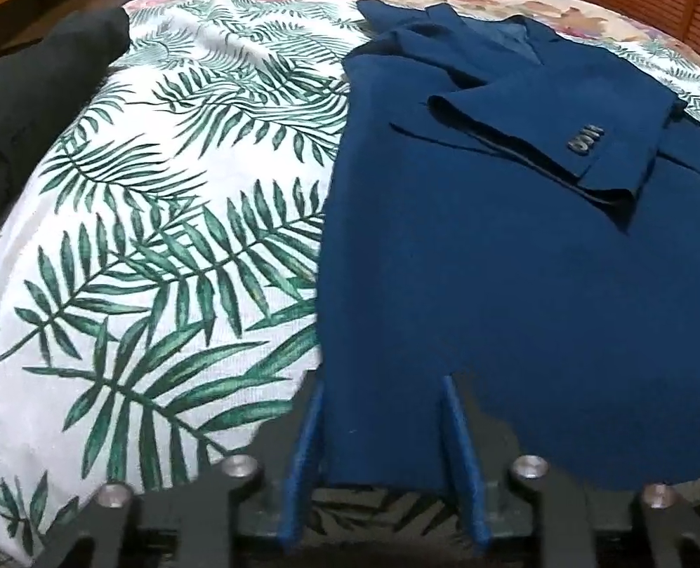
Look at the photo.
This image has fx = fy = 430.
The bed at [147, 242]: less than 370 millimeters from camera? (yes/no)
Yes.

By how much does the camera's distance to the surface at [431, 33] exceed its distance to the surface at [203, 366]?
It's 234 millimeters farther away.

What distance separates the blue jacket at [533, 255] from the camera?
The blue jacket at [533, 255] sits about 168 millimeters away.

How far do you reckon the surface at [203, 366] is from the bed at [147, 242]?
~68 millimeters

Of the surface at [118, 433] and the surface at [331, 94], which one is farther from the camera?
That would be the surface at [331, 94].

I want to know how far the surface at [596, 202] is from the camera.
It's about 200 millimeters away.

